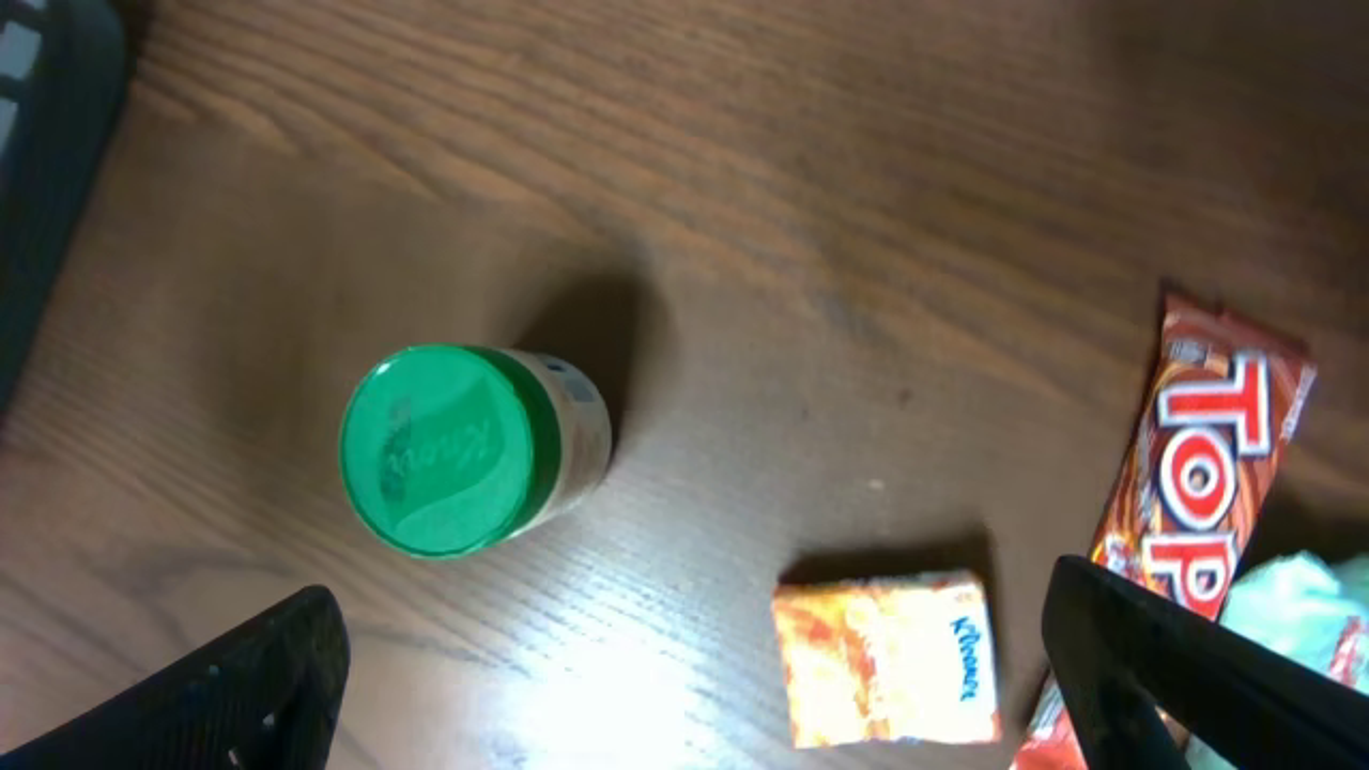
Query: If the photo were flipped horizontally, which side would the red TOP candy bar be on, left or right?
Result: left
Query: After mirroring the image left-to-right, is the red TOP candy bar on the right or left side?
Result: left
